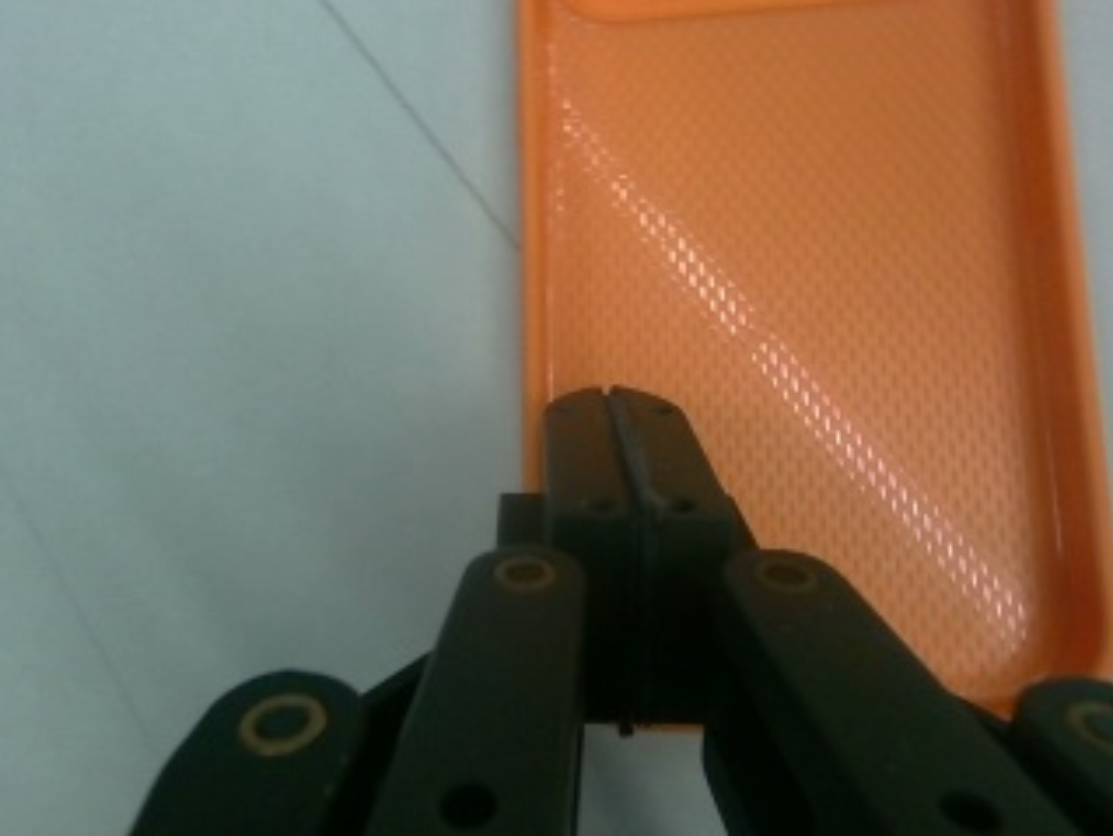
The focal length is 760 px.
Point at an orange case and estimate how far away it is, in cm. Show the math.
Pixel: (803, 239)
Endpoints: (525, 357), (1088, 347)
Span in pixels = sqrt((1088 - 525)^2 + (357 - 347)^2) = 563 px
Actual span: about 8.1 cm
Distance from the camera = focal length * actual span / span in pixels = 760 * 8.1 / 563 = 10.9 cm
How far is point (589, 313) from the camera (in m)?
0.100
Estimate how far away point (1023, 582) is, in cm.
8.9
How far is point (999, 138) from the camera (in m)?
0.114
